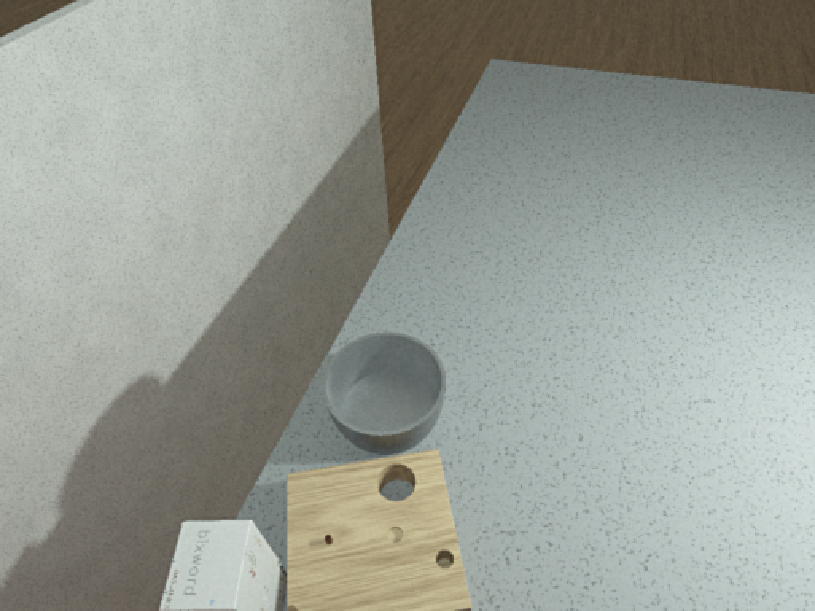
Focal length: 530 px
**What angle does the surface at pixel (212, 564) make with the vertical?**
90 deg

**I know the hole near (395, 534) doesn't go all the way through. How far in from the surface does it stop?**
0.2 inches

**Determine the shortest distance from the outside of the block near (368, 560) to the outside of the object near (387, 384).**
0.4 inches

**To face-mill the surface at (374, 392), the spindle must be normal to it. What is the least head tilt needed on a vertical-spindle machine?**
0 deg

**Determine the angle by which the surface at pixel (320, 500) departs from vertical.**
90 deg

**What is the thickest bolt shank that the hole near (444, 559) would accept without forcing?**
0.6 inches

